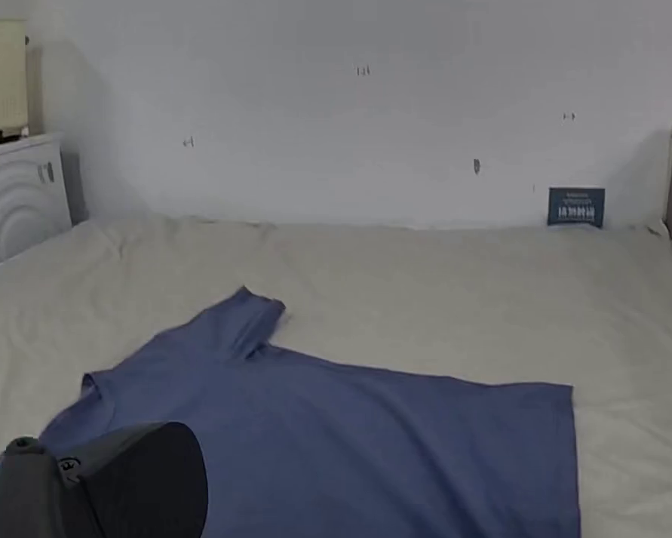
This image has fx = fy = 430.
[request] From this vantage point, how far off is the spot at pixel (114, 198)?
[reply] 164.8 cm
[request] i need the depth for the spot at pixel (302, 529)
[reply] 38.7 cm
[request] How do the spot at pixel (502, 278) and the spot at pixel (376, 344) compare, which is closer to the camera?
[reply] the spot at pixel (376, 344)
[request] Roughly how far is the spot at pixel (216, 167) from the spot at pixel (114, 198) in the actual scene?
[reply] 55.5 cm
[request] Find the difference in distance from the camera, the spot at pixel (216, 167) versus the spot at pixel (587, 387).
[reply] 95.4 cm
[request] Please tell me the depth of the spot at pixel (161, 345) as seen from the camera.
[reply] 70.6 cm
